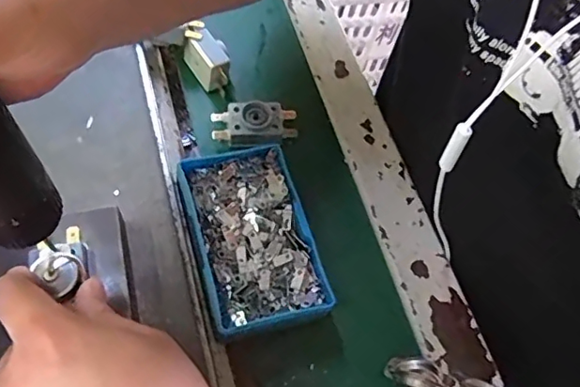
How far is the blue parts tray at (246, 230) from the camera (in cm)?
33.9
